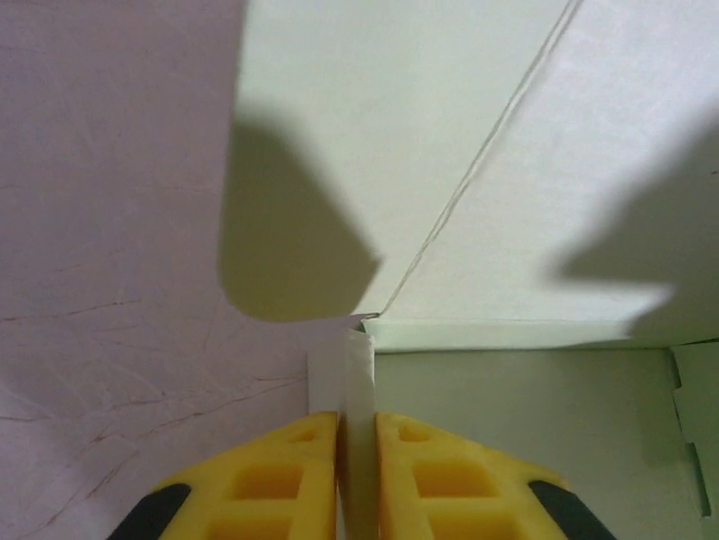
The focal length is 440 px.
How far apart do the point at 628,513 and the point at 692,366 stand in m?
0.062

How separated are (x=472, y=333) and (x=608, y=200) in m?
0.059

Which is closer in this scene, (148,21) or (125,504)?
(125,504)

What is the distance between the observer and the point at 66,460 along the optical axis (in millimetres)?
102

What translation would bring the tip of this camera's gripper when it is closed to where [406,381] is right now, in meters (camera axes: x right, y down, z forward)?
(0.015, -0.002, 0.041)

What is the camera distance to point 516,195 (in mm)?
67

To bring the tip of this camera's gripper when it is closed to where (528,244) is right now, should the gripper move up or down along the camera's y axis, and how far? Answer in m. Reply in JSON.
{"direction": "up", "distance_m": 0.040}

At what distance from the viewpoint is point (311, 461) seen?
0.069 meters

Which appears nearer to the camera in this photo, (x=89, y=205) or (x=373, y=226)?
(x=373, y=226)

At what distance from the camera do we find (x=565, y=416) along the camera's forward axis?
5.92 inches

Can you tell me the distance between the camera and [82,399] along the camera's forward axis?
10.6 cm

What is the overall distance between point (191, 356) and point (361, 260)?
6.5 centimetres

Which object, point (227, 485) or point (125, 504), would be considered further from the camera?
point (125, 504)

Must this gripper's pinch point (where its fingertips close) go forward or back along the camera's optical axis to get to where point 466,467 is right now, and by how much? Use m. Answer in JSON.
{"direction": "back", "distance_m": 0.023}

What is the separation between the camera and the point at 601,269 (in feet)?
0.302

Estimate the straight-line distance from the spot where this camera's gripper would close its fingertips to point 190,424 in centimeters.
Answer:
4.7

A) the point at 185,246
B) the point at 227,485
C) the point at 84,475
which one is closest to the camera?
the point at 227,485

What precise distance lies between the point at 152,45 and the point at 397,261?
0.373 feet

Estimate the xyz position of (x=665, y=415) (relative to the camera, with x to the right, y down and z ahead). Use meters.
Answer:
(0.118, 0.054, 0.164)

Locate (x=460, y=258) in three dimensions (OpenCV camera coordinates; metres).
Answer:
(0.020, -0.002, 0.081)

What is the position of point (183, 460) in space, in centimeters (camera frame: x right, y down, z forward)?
(-4.3, 4.8, 11.0)

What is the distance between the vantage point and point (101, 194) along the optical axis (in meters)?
0.120

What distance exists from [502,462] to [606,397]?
0.370ft

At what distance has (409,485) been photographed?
6.3cm

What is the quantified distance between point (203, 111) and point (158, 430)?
93 mm

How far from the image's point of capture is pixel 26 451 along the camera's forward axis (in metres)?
0.100

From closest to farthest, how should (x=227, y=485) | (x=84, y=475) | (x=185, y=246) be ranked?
(x=227, y=485)
(x=84, y=475)
(x=185, y=246)
